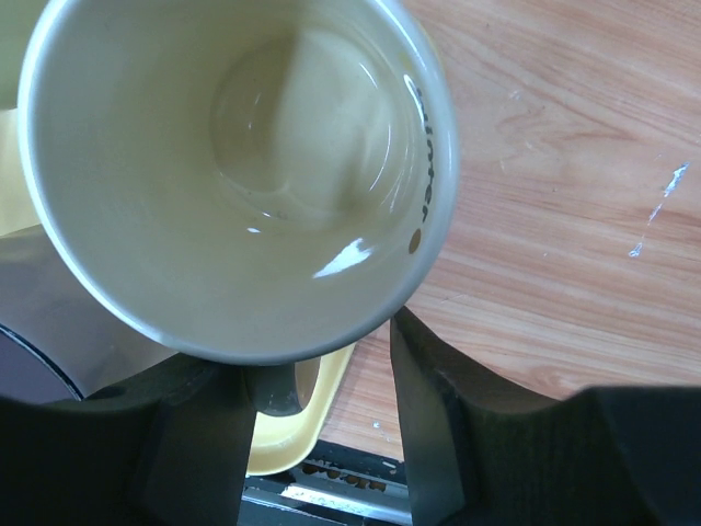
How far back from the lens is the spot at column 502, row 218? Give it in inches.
7.0 inches
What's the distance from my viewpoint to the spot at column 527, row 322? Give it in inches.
7.7 inches
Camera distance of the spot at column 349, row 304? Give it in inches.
3.6 inches
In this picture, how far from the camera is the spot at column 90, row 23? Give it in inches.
3.1 inches
